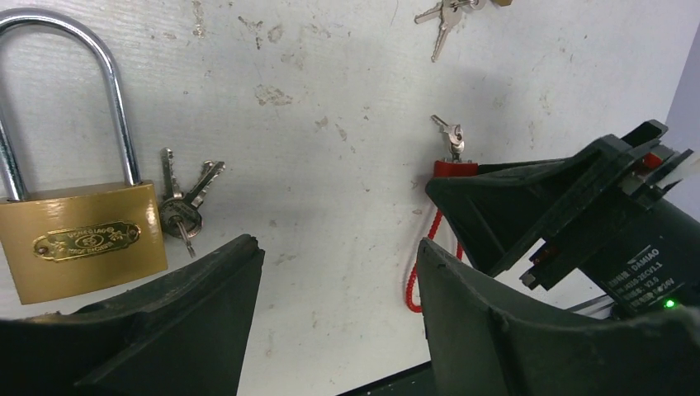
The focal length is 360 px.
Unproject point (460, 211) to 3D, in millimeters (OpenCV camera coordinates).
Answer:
(75, 6, 238)

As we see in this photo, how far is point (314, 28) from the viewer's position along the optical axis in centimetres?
20.0

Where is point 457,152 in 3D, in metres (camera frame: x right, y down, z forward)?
(0.089, -0.041, 0.290)

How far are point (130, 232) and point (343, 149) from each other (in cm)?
12.9

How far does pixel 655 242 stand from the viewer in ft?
0.573

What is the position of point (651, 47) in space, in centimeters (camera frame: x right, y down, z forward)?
(38.4, -19.6, 44.7)

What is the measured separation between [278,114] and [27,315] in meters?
0.153

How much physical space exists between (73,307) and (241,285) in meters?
0.108

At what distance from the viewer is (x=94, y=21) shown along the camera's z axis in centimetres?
14.7

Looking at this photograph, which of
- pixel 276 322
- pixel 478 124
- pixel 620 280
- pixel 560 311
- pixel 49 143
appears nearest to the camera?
pixel 560 311

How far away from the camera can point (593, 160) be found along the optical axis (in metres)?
0.166

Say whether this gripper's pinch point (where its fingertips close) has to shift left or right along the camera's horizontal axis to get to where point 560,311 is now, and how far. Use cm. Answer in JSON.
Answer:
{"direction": "right", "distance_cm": 5.0}

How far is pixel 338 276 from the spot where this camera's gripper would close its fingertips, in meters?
0.115

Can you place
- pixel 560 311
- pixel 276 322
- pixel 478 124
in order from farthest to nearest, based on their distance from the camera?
pixel 478 124
pixel 276 322
pixel 560 311

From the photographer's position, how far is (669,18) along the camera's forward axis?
45.1cm

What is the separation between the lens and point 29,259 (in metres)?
0.145

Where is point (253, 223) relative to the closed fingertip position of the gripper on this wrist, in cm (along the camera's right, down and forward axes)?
(-5.0, -0.4, 6.1)

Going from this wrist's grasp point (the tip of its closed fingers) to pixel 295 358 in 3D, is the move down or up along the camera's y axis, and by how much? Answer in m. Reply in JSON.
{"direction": "down", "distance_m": 0.096}

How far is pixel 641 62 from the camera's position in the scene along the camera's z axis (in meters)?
0.444

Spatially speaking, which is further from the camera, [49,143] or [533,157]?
[533,157]

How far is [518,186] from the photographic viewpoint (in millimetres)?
202

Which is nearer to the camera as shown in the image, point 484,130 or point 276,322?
point 276,322

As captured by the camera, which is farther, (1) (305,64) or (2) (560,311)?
(1) (305,64)

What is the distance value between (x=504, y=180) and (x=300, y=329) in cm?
16.8

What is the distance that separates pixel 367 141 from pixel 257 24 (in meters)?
0.098

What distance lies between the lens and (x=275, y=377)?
0.251 metres

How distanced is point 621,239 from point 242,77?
213 mm
